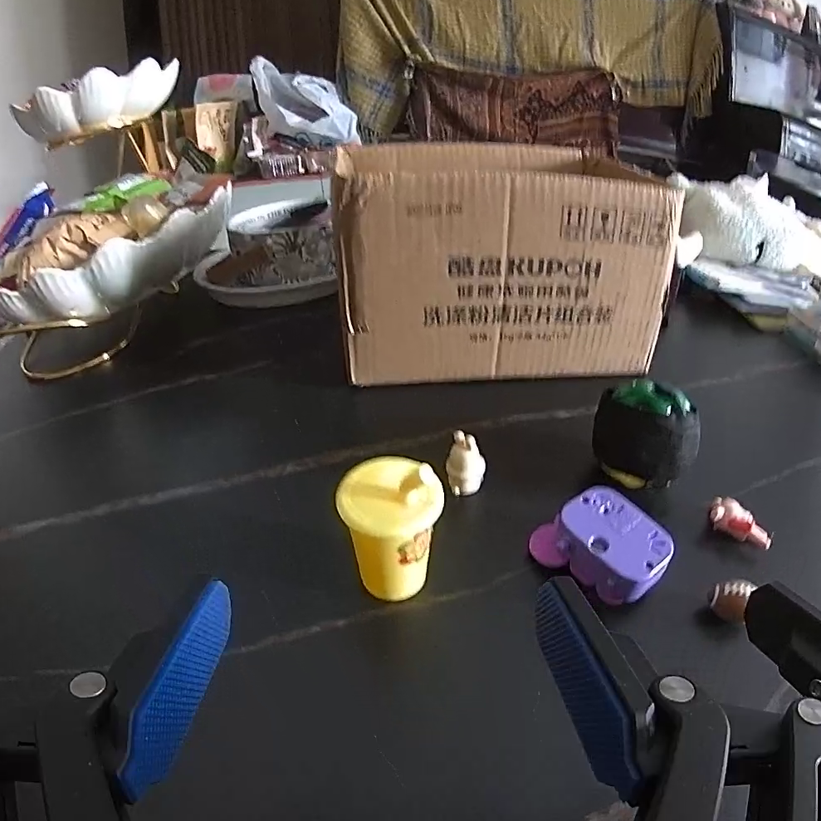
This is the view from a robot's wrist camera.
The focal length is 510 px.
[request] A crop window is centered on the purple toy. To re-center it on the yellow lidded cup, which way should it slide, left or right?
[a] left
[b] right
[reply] [a]
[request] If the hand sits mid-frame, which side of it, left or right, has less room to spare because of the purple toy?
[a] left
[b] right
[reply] [b]
